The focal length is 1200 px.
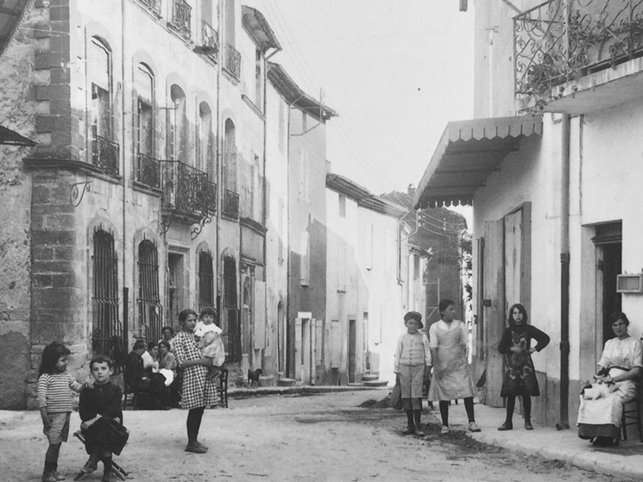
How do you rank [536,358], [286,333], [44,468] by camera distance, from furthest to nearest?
[286,333] → [536,358] → [44,468]

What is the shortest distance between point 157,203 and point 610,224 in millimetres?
11282

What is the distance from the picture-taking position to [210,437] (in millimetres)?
12790

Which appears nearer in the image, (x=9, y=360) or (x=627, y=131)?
(x=627, y=131)

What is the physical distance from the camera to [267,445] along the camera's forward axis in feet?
39.9

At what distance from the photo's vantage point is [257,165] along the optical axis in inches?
1247

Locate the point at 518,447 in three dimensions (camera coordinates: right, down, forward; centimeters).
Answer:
(198, 208, 1205)

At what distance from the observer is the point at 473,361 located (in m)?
21.6

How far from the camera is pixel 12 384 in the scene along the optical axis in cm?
1842

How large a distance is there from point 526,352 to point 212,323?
3.70 metres

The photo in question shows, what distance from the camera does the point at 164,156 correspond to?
76.3ft

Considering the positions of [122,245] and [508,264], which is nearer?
[508,264]

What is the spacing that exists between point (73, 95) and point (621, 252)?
9491 millimetres

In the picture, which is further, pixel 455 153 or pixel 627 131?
pixel 455 153

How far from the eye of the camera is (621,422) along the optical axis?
11823mm

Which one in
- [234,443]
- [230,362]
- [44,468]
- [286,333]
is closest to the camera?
[44,468]

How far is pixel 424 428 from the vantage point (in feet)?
47.8

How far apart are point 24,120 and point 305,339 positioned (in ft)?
66.1

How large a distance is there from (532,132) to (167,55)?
10.4 m

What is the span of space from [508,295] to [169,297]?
28.8 ft

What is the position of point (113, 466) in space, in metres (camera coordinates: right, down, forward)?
(-1.64, 1.78, 9.54)

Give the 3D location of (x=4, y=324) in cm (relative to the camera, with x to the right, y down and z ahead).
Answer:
(-489, 129, 1877)

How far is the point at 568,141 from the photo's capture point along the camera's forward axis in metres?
14.0
